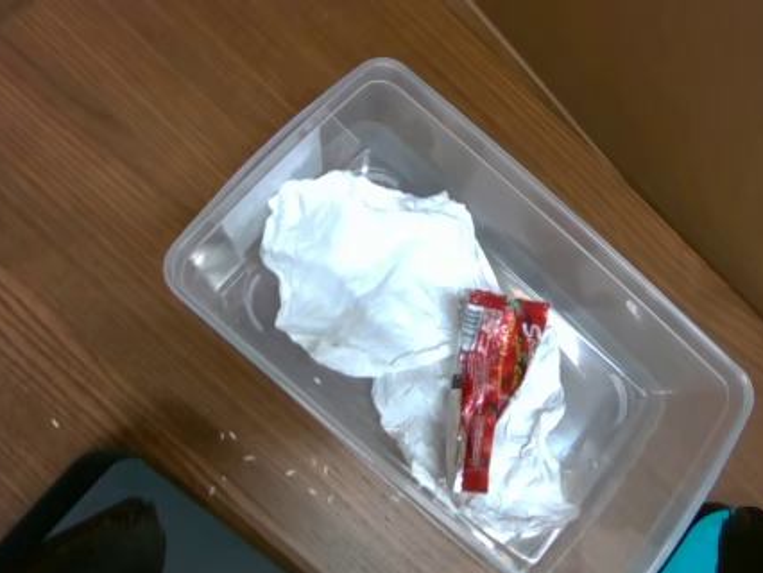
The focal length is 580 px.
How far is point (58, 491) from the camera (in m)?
0.359
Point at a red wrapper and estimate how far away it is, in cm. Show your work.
Pixel: (504, 321)
Edges: (472, 491), (509, 297)
Apparent size = √((509 - 472)² + (491 - 297)²) = 197 px
True size ≈ 13.3 cm
Distance from the camera = focal length × true size / apparent size = 580 × 13.3 / 197 = 39.2 cm
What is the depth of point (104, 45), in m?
0.412
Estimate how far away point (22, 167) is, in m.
0.387
